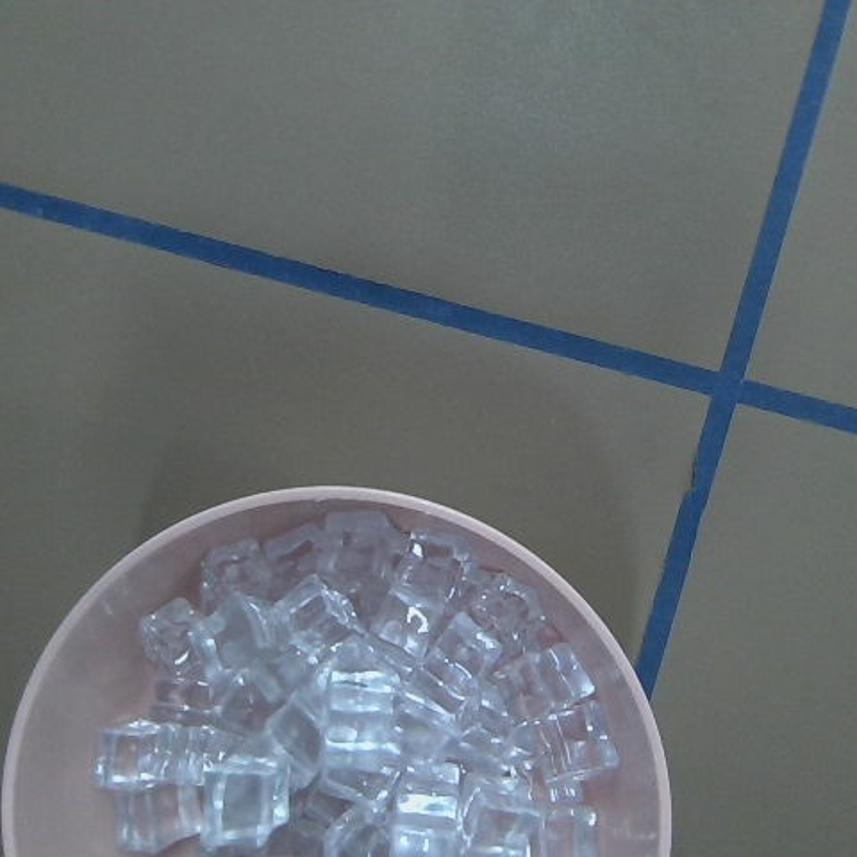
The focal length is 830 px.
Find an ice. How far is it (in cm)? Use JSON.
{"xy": [247, 786], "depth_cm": 26.3}
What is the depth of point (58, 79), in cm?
33.8
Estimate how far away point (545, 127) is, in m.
0.333
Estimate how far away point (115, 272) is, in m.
0.340
